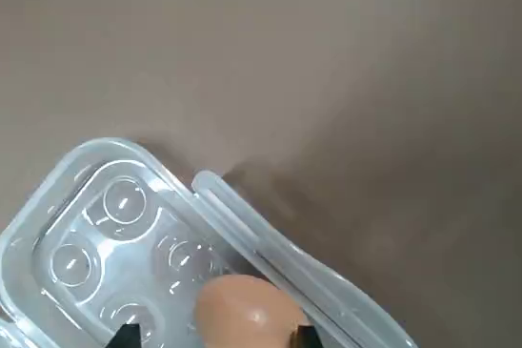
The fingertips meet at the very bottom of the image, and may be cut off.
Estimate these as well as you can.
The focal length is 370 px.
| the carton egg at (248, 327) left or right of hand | Right. |
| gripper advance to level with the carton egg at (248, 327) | 0.6 cm. |
